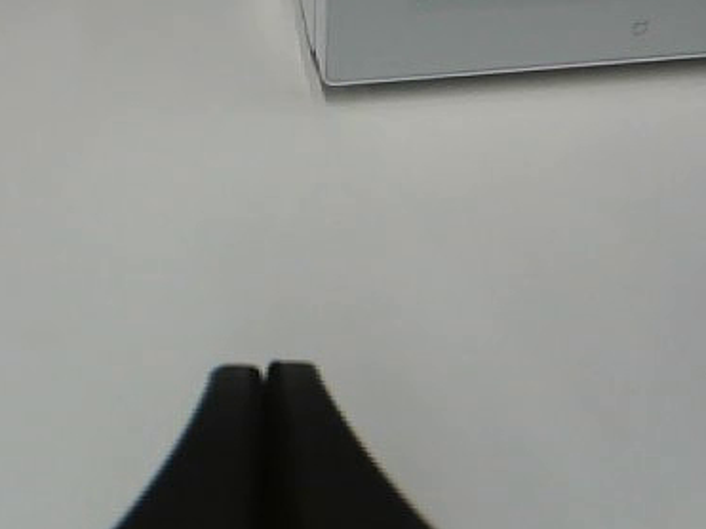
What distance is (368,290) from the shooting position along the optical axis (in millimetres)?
442

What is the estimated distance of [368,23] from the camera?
1.560ft

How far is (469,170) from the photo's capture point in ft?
1.611

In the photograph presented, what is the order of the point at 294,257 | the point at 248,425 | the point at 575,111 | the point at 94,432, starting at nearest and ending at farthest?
the point at 248,425, the point at 94,432, the point at 294,257, the point at 575,111

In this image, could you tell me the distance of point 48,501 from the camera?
37.0cm

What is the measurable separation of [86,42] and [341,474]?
507mm

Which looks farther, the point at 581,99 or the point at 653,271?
the point at 581,99

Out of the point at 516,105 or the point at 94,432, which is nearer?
the point at 94,432

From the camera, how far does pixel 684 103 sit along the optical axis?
1.741 ft

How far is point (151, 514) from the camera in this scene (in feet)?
0.273

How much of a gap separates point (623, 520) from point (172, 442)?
6.99 inches

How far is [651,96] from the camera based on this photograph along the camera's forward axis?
533 mm

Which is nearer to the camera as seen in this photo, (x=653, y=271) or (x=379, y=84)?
(x=653, y=271)

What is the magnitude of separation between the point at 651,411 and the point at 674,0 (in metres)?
0.220

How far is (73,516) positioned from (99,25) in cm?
31.4

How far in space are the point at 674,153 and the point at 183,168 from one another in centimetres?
25.5

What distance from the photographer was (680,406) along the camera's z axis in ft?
1.350

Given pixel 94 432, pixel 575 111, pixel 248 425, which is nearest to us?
pixel 248 425

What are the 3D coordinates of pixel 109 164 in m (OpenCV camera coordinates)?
(-0.129, -0.052, 0.485)

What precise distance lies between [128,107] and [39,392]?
0.600 feet

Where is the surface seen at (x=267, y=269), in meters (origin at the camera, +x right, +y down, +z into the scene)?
(-0.041, 0.002, 0.446)

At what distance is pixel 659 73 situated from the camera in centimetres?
54.6

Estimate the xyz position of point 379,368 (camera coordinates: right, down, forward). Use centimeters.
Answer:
(1.1, 4.5, 41.6)
